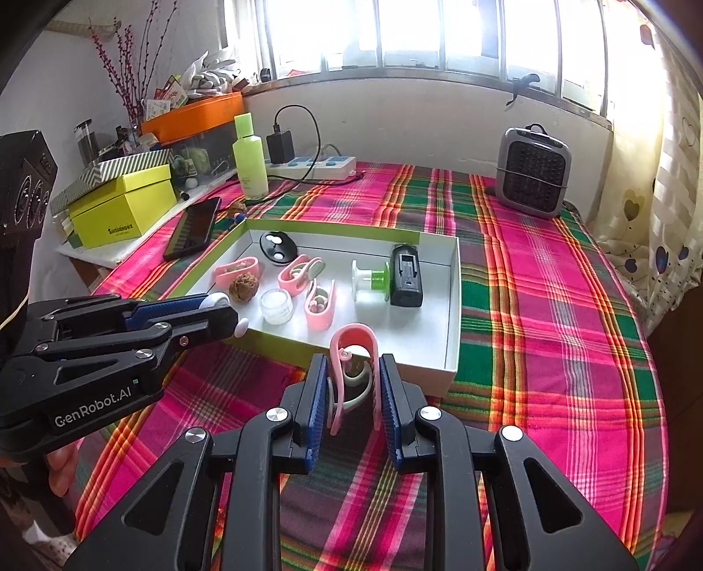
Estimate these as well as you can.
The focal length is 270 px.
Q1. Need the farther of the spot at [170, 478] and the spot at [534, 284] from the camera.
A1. spot at [534, 284]

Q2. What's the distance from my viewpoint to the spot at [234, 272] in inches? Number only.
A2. 9.9

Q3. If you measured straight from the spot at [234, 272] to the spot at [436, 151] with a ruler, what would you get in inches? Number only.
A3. 20.7

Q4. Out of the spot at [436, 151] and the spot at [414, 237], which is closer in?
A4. spot at [414, 237]

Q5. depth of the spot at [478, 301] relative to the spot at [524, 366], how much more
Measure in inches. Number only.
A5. 2.1

